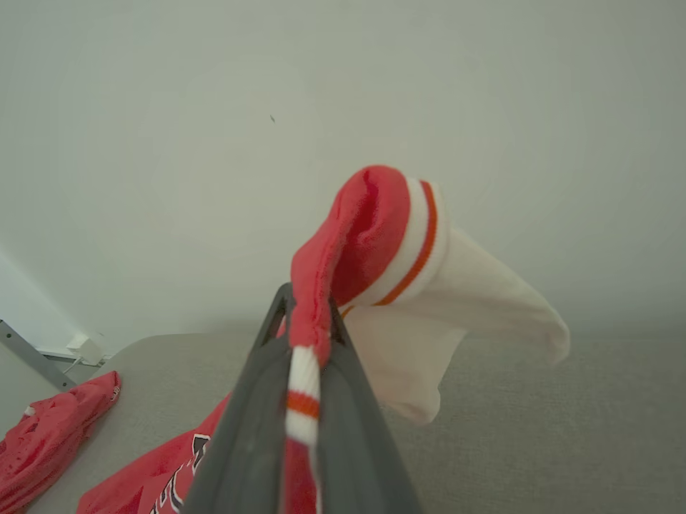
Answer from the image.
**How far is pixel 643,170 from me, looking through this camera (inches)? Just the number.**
13.9

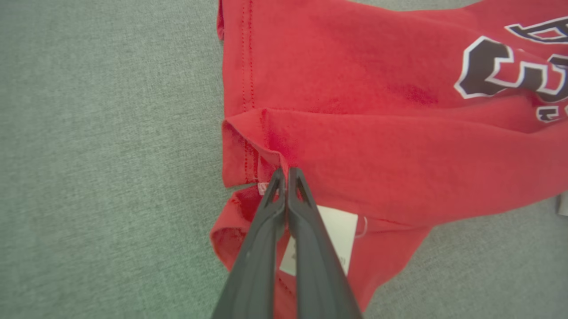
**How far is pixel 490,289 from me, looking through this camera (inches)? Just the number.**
5.5

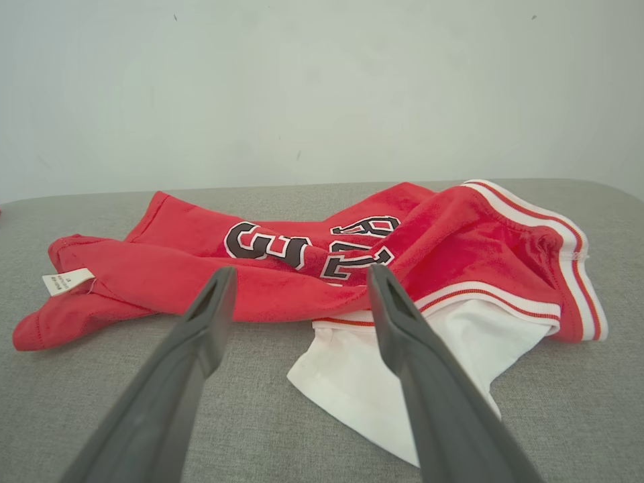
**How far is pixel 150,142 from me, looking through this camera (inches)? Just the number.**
26.4

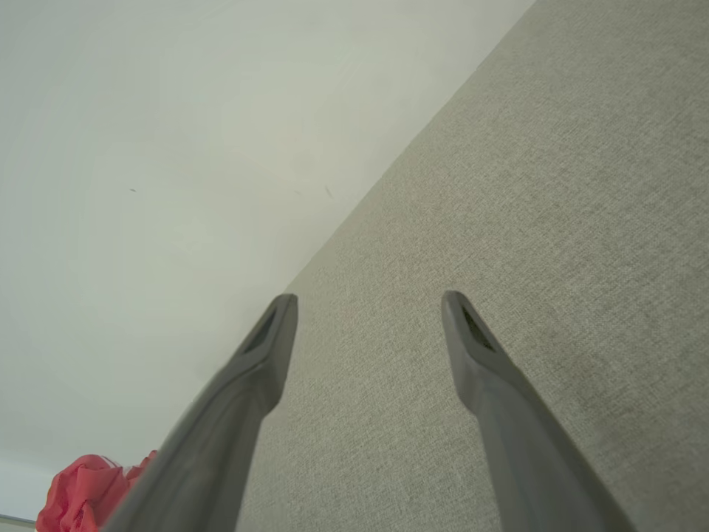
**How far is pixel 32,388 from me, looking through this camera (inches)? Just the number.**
32.6

